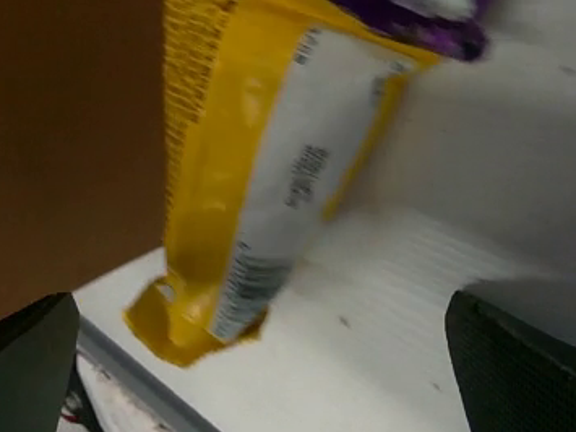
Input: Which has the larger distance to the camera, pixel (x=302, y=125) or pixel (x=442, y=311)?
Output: Pixel (x=442, y=311), by depth.
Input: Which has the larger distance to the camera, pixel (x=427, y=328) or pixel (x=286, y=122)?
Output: Pixel (x=427, y=328), by depth.
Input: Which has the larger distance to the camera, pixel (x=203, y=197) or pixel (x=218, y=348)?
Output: Pixel (x=218, y=348), by depth.
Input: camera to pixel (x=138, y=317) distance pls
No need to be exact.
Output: I'd estimate 17 cm.
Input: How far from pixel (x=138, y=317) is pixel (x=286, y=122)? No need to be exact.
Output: Straight line: 8 cm.
